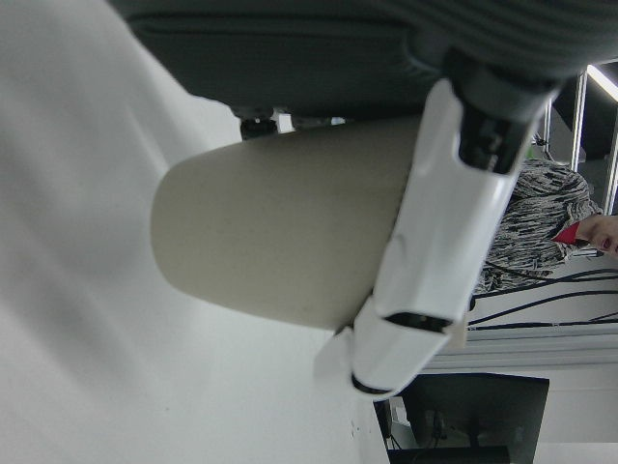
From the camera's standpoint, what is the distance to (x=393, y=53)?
0.246 feet

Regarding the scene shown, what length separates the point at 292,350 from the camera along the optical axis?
404 millimetres

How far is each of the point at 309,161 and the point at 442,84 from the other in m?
0.047

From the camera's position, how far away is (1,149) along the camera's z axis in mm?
147

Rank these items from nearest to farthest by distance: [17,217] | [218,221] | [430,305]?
[430,305] < [218,221] < [17,217]

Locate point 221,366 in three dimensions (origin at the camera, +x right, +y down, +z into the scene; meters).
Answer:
(-0.055, 0.084, 0.274)

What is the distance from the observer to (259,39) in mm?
76

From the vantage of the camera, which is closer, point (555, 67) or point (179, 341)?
point (555, 67)

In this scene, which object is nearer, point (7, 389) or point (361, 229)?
point (361, 229)

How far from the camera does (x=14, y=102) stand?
0.153m

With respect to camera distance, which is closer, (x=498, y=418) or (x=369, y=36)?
(x=369, y=36)

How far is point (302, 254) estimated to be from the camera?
0.113 m

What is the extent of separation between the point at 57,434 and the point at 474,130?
0.546 ft

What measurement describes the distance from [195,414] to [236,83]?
0.202 meters

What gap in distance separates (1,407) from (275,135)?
119mm

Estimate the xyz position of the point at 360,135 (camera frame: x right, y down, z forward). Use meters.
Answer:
(0.013, -0.024, 0.112)

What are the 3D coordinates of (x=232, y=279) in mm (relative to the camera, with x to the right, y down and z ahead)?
(-22, 14, 127)

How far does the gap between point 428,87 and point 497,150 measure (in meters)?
0.021

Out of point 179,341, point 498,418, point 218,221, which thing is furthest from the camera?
point 498,418

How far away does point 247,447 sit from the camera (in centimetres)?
29.6

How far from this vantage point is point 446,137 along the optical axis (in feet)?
0.246

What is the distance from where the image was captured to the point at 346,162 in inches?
4.35

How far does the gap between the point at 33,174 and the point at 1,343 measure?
58 millimetres
